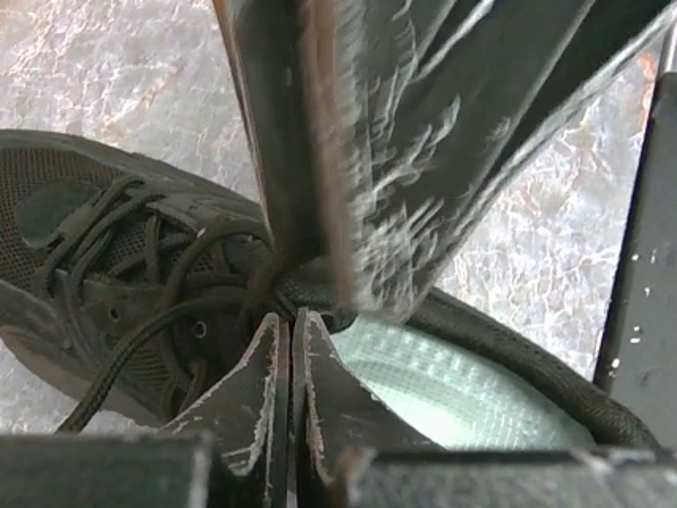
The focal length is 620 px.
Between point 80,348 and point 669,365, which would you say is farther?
point 669,365

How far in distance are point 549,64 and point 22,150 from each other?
0.204 metres

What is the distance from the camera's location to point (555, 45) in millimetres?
91

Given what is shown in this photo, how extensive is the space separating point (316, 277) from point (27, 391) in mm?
157

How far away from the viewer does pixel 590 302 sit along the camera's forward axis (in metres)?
0.285

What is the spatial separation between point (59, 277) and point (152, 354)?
4.3 centimetres

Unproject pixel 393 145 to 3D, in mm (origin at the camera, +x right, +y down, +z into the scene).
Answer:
(7, -15, 85)

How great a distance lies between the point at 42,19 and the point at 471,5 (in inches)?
12.74

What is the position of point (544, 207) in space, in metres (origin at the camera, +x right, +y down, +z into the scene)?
(0.098, -0.022, 0.303)

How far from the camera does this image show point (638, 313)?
284 mm

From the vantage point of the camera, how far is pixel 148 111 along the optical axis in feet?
1.020

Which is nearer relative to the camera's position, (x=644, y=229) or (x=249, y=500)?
(x=249, y=500)

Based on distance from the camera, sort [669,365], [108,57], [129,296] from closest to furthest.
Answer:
[129,296] < [669,365] < [108,57]

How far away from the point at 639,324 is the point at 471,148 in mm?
226

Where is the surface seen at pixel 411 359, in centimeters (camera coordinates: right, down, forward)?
(2.4, 3.5, 20.9)

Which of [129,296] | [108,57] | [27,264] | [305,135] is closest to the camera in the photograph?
[305,135]

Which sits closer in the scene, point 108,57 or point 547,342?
point 547,342

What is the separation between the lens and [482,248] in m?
0.292

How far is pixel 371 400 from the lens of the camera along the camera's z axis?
95 millimetres

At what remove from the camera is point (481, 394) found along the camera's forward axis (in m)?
0.213

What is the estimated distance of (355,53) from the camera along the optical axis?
76mm

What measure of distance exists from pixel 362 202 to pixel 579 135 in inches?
10.58

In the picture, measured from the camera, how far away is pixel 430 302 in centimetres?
18.4
